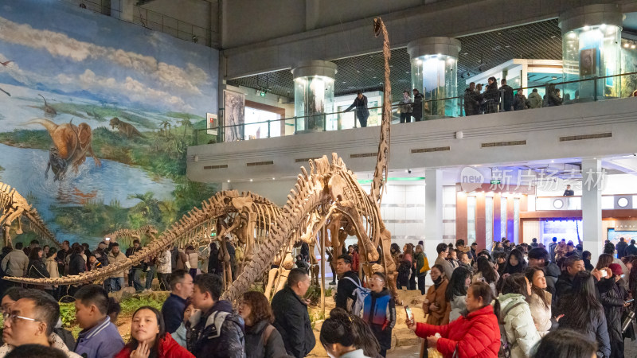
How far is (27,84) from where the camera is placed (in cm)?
1958

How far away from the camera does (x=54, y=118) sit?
20.2 metres

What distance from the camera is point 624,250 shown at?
616 inches

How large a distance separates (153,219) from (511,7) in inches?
570

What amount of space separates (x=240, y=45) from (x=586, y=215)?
605 inches

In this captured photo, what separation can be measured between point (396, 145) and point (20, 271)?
10.8 m

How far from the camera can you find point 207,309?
3.92 meters

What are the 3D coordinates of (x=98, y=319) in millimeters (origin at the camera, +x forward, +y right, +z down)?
(3756, -1369, 874)

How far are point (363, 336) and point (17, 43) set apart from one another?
19.4 metres

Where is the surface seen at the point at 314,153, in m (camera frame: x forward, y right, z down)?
(20.06, -0.15, -0.86)

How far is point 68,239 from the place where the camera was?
20.0 meters

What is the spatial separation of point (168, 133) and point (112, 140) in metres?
2.34

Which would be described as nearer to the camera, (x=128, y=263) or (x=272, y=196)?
(x=128, y=263)

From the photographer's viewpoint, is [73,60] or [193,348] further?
[73,60]

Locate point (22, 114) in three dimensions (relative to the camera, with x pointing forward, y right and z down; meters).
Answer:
(19.41, -9.51, -2.09)

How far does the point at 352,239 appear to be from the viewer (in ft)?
76.7

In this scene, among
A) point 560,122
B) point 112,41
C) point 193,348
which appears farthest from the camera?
point 112,41

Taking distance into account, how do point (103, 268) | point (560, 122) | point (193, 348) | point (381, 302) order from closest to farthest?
1. point (193, 348)
2. point (381, 302)
3. point (103, 268)
4. point (560, 122)

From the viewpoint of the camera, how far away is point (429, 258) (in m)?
17.9

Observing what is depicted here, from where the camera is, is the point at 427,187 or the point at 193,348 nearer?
the point at 193,348

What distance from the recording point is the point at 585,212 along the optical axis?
1537 cm

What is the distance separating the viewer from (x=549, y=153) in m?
15.4

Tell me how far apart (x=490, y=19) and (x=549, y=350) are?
17.9 meters
